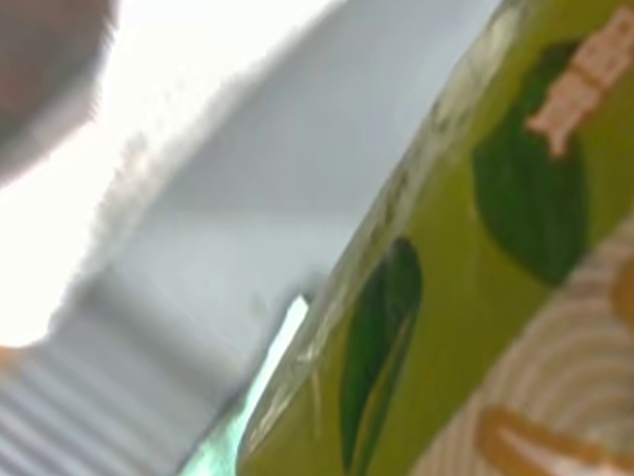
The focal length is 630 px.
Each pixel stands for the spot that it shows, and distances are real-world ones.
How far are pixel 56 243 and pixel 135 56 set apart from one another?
6.9 cm

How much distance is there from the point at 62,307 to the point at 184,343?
5.2 centimetres

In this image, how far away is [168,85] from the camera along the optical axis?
205 millimetres

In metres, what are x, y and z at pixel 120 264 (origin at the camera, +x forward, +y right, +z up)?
(0.268, -0.080, -0.011)

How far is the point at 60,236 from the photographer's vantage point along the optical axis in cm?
21.9

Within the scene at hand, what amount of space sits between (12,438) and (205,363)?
0.314 ft

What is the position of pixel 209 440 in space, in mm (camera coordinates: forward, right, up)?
(281, -47, -89)

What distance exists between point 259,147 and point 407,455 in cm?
19.7

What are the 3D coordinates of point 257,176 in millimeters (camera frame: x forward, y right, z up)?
(254, -23, 24)

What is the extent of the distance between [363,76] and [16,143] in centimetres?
12.8

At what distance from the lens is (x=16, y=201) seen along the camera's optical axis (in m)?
0.211

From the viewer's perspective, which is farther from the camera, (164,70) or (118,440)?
(118,440)

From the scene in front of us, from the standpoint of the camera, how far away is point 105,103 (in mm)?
198

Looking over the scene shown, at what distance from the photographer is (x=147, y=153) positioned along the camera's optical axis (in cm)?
22.9

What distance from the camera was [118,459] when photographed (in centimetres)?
29.0

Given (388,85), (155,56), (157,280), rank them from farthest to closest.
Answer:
(157,280), (388,85), (155,56)

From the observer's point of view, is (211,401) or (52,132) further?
(211,401)

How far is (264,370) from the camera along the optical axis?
0.884 ft

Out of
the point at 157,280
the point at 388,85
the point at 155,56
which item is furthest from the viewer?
the point at 157,280

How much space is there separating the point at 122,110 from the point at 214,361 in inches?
4.69

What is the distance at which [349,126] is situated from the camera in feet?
0.805

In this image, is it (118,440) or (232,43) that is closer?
(232,43)

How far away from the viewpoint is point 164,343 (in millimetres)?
275
